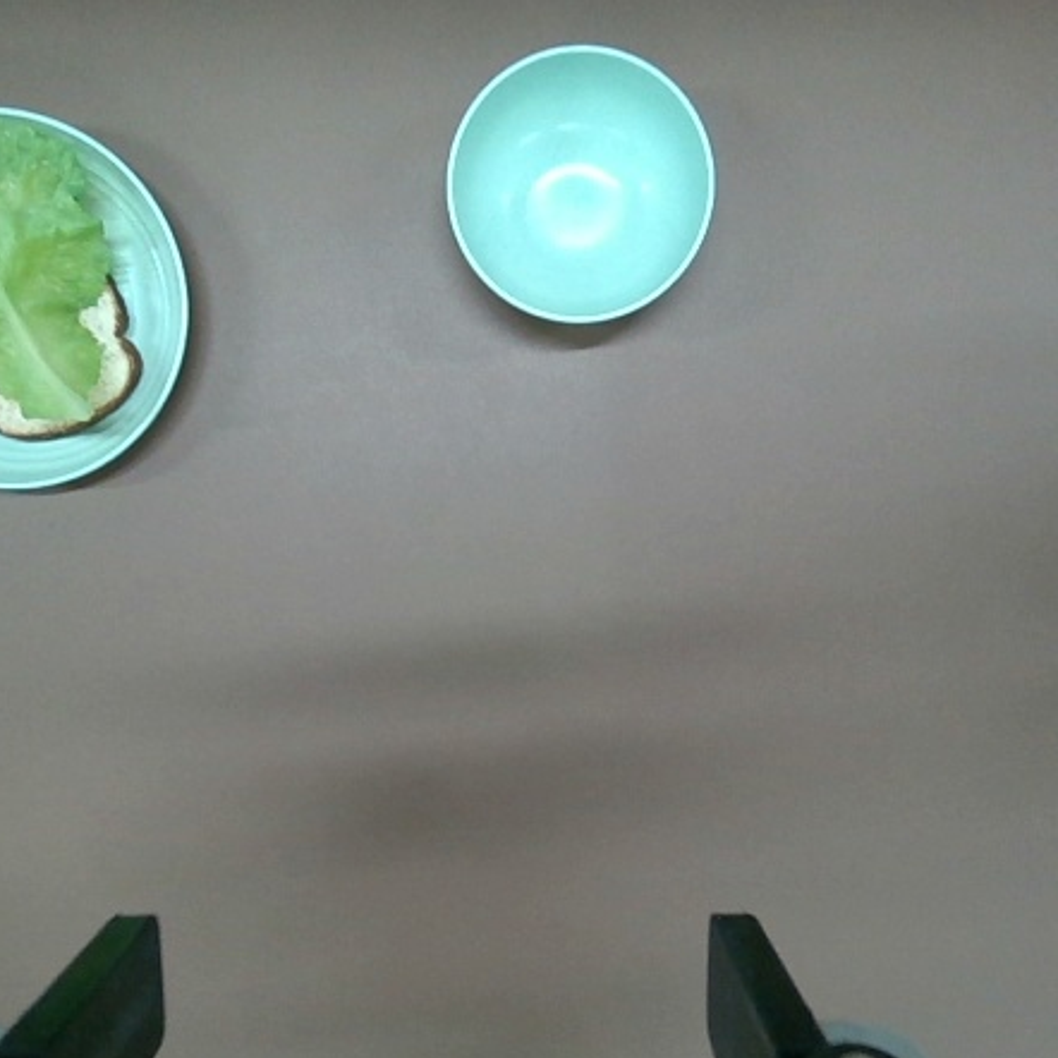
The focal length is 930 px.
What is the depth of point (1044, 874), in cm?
57.6
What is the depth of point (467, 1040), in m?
0.585
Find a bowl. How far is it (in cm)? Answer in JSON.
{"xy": [580, 178], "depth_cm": 50.3}
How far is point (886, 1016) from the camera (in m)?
0.588
